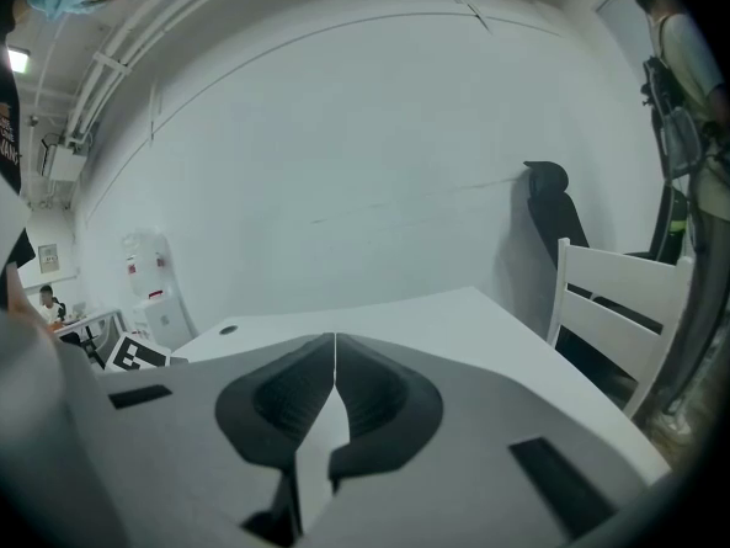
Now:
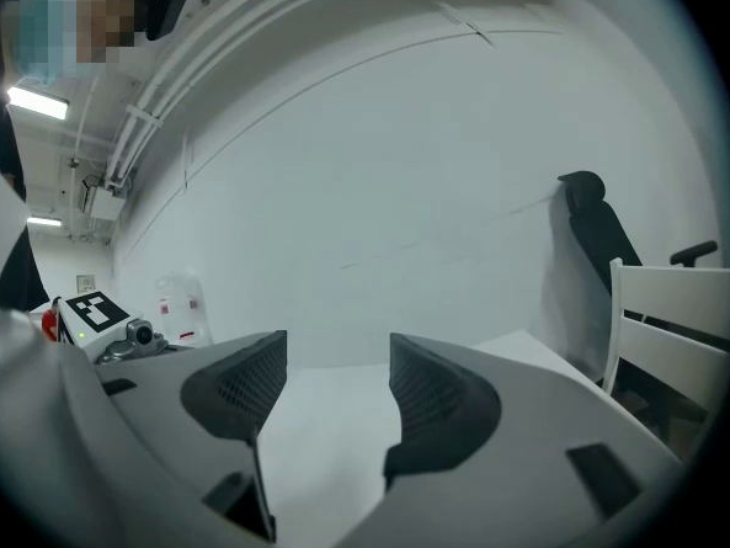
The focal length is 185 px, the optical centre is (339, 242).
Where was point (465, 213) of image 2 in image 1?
[432, 182]
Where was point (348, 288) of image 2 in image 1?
[317, 243]
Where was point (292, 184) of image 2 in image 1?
[266, 137]
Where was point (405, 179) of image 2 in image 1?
[380, 142]
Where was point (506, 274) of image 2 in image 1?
[463, 241]
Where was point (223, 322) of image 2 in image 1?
[192, 278]
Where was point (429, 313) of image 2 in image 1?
[390, 269]
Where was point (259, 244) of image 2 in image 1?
[229, 198]
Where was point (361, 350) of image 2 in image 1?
[327, 301]
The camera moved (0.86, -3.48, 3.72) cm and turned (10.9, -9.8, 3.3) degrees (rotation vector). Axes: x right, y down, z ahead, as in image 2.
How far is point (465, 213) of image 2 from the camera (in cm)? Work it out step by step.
In image 1: (432, 182)
Lens distortion: too large to triangulate
Estimated depth ≈ 64.6 cm
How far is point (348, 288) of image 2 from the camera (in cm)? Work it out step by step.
In image 1: (317, 243)
Lens distortion: small
Corrected for the turn = (317, 243) rotated by (-10.9, 9.8, -3.3) degrees = (350, 279)
Parallax in y = 279 − 288 = -9 px, too small to triangulate
Estimated depth ≈ 78.4 cm
